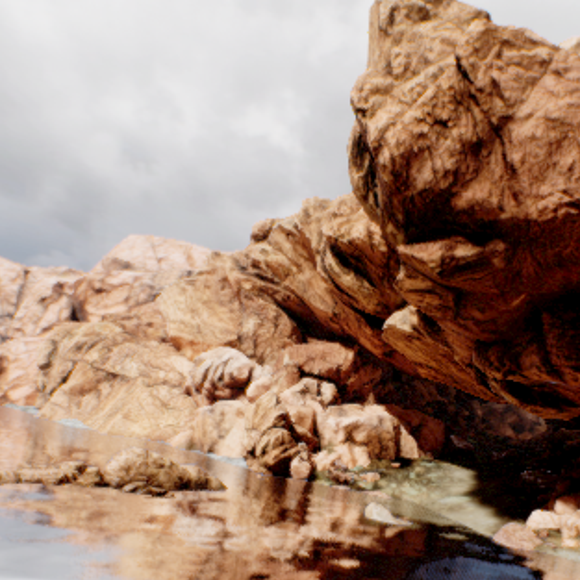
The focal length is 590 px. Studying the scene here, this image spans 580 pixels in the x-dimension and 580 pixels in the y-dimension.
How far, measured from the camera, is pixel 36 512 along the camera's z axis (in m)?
29.6

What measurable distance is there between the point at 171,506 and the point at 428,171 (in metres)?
26.1

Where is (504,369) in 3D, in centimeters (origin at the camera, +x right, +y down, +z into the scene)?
(1674, 623, 4425)

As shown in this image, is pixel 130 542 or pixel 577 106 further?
pixel 577 106

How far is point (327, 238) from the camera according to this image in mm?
64519

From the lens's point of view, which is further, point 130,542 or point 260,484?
point 260,484

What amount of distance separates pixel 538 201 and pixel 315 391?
137ft

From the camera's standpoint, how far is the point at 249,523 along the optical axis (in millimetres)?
34096

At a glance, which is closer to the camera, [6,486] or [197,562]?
[197,562]

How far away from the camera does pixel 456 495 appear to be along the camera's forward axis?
2155 inches

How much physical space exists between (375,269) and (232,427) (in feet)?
83.2

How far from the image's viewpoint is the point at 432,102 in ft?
126

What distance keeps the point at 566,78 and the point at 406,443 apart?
43735 mm

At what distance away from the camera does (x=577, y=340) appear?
4025 cm

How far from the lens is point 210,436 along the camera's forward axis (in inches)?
2740

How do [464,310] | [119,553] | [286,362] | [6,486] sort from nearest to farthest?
1. [119,553]
2. [6,486]
3. [464,310]
4. [286,362]

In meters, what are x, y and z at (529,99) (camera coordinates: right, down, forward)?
(14.07, -10.78, 36.02)

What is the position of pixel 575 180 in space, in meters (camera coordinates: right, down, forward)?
(16.26, -6.00, 33.89)

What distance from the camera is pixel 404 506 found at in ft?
167

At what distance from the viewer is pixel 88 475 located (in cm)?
3870

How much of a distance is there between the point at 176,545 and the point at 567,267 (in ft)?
93.1

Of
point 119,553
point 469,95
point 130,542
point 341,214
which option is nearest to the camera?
point 119,553

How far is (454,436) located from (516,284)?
39.1 meters
